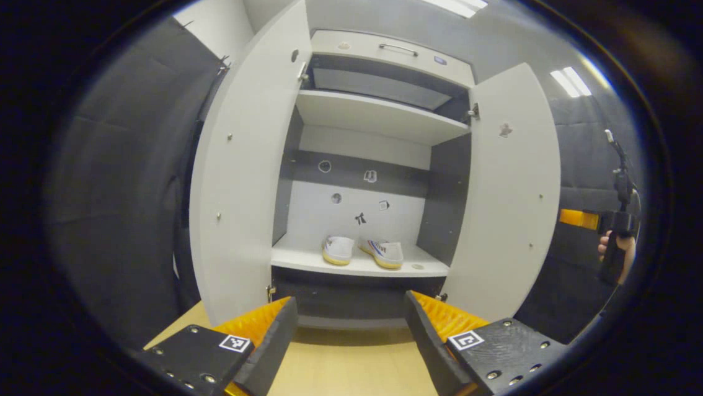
The 3D distance between the point at <365, 272> and the point at <337, 84> comes to 29.8 in.
The 3D distance between the point at <281, 221> and the point at <307, 112> comes to 16.7 in.
The 3D distance between the point at <465, 288> and the point at <324, 304> comes to 17.1 in.
The camera sees the point at <469, 308> at a depth of 14.5 in.
The z-distance from the camera to the point at <337, 84> is 25.8 in.
Measured from the camera, the closer of the point at <465, 288> and the point at <307, 112> is the point at <465, 288>.
Of the point at <365, 272> and the point at <281, 221>, the shallower in depth is the point at <365, 272>.
